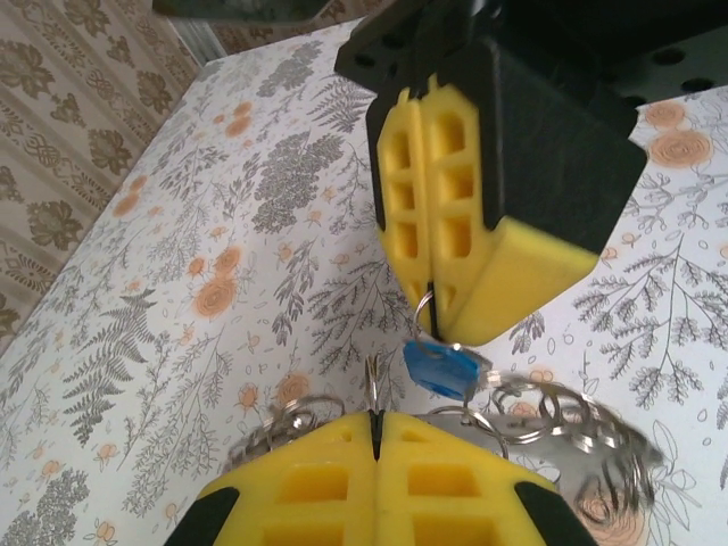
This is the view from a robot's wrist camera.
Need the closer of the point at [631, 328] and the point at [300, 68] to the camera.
The point at [631, 328].
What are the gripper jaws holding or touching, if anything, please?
They are pinching parts of a silvery metal item made of linked rings with a blue piece attached.
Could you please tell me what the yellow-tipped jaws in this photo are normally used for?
They are normally used for gripping and moving objects.
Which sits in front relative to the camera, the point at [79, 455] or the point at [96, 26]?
The point at [79, 455].
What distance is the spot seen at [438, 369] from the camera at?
122 millimeters.
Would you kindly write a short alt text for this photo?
Yellow and black gripper jaws handle a shiny, looped metal item above a white surface printed with plants and orange flowers.
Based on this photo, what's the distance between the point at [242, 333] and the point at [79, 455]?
168 millimeters.
